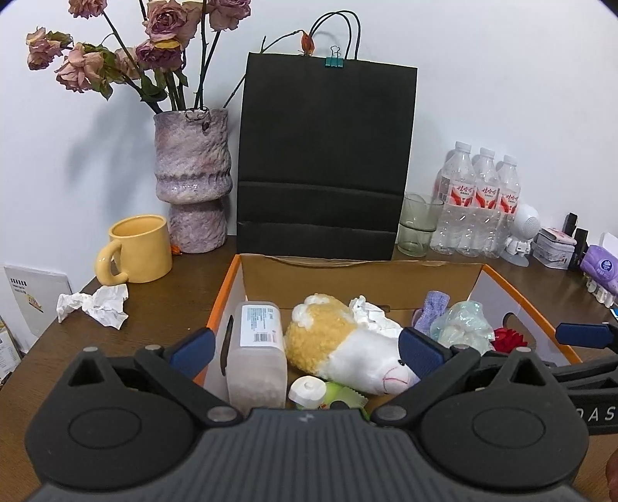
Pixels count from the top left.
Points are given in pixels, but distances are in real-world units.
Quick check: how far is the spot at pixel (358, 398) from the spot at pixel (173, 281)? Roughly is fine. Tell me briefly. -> Straight line: 31 cm.
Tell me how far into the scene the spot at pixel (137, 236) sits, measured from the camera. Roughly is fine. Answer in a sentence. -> It's about 35 cm away.
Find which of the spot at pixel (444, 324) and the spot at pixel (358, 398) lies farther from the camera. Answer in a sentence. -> I'd go with the spot at pixel (444, 324).
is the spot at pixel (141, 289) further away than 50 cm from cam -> Nope
